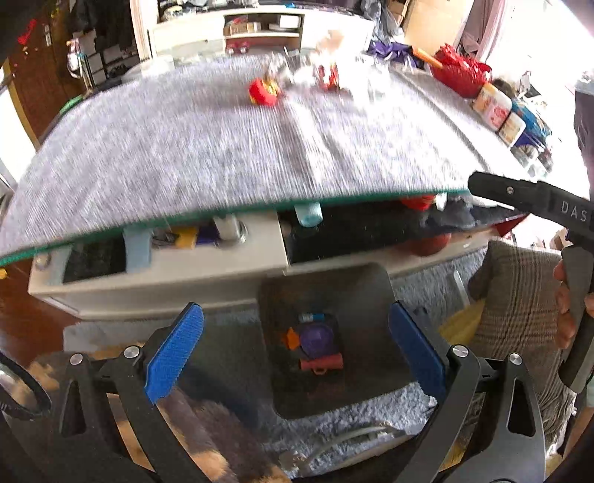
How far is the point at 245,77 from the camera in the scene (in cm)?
28.7

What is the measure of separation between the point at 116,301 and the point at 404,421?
2.254ft

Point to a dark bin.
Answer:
[327, 342]

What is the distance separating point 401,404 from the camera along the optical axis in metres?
0.397

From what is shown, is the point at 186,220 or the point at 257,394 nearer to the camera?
the point at 186,220

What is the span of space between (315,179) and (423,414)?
60.6cm

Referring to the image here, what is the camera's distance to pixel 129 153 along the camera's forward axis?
0.185 meters

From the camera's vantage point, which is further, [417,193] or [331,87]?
[331,87]

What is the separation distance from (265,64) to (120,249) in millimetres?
402

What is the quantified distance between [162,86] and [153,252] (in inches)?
11.09

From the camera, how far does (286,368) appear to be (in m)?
0.243

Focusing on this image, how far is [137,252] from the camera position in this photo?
27.9 centimetres

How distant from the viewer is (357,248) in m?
0.354

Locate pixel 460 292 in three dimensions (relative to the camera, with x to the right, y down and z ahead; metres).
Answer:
(0.493, 0.162, 0.552)

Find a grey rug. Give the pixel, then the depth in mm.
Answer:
(353,420), 377 mm

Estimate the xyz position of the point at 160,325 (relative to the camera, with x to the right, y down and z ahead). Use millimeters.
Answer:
(-320, 201, 436)

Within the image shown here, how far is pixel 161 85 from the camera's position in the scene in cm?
27.5

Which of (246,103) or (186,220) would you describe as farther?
(246,103)

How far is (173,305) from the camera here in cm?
39.6
